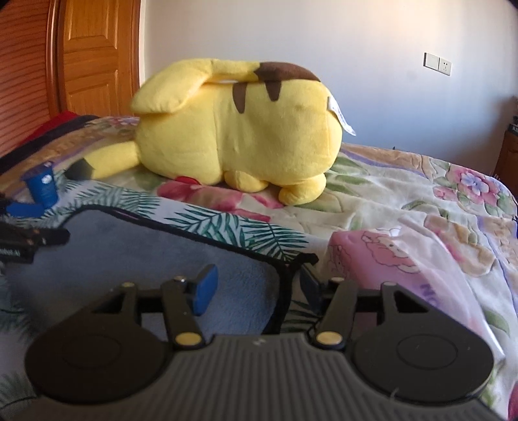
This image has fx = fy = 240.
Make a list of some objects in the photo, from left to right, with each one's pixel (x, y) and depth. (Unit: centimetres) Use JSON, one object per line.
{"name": "gray mat", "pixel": [103, 251], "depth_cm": 20.9}
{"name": "yellow plush toy", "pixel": [250, 126], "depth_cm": 33.7}
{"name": "pink plastic package", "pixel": [409, 255], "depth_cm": 15.7}

